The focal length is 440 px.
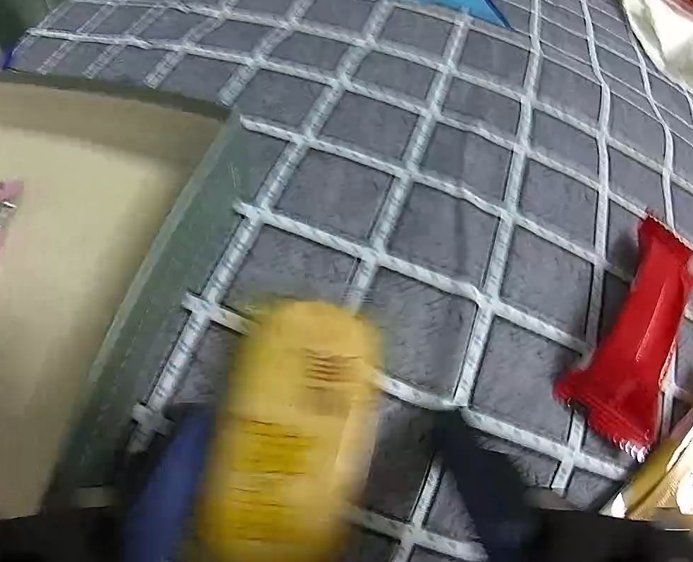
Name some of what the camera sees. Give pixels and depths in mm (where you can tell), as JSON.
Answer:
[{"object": "red packet", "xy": [634, 347], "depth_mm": 116}, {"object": "yellow snack packet", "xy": [292, 439], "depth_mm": 103}, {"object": "grey checked cloth", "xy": [458, 170], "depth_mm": 159}, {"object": "gold bar", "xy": [683, 452]}]

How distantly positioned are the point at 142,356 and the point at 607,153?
0.682ft

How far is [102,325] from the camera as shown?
121 mm

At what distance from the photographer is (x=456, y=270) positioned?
0.462ft

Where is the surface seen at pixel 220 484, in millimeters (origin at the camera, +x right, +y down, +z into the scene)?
(-31, 50, 95)

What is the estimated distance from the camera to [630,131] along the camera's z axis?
184mm

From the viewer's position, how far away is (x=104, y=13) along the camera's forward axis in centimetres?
20.2

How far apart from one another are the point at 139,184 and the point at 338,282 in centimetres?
8.2

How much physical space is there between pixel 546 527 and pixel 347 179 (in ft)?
0.412

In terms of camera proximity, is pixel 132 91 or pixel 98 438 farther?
pixel 132 91

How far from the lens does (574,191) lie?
0.528ft

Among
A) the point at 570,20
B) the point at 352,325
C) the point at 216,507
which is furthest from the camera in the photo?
the point at 570,20

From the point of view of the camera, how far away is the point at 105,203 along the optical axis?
0.461ft

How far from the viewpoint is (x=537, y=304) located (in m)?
0.138

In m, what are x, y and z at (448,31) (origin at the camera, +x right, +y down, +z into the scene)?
(0.056, -0.134, 0.201)

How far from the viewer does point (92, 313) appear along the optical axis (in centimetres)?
12.3

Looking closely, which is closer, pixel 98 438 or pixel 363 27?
pixel 98 438

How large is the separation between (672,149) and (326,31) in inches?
7.79
